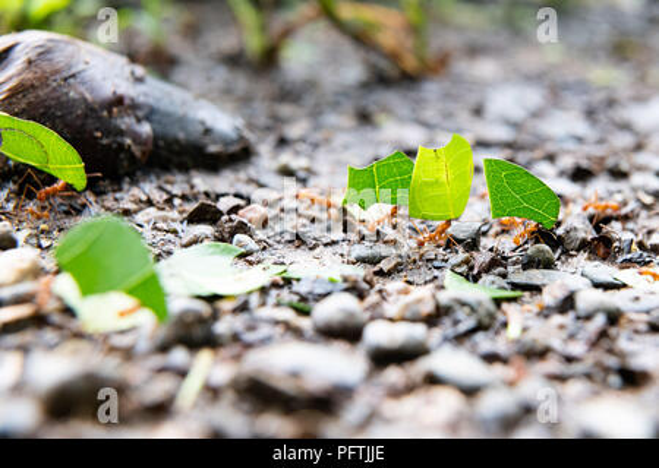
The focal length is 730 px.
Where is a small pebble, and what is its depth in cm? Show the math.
Pixel: (456, 369)
Edges: (416, 361), (497, 378)
Span in the image = sqrt((497 - 416)^2 + (378 - 361)^2) = 83 px
Physical span ≈ 1.0 cm
Depth = focal length * physical span / span in the image = 730 * 1.0 / 83 = 8.8 cm
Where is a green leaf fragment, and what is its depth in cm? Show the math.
Pixel: (213, 272)
Edges: (157, 269), (281, 272)
Span in the image = sqrt((281 - 157)^2 + (272 - 269)^2) = 124 px
Physical span ≈ 1.8 cm
Depth = focal length * physical span / span in the image = 730 * 1.8 / 124 = 10.6 cm
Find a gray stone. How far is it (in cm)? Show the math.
Pixel: (300, 373)
Edges: (236, 376), (366, 372)
Span in the image = sqrt((366 - 236)^2 + (376 - 372)^2) = 130 px
Physical span ≈ 1.6 cm
Depth = focal length * physical span / span in the image = 730 * 1.6 / 130 = 9.0 cm
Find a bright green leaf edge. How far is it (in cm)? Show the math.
Pixel: (112, 262)
Edges: (68, 233), (166, 302)
Span in the image = sqrt((166 - 68)^2 + (302 - 233)^2) = 120 px
Physical span ≈ 1.6 cm
Depth = focal length * physical span / span in the image = 730 * 1.6 / 120 = 9.7 cm
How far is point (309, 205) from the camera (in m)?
0.149
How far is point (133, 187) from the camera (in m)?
0.145
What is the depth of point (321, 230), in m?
0.139
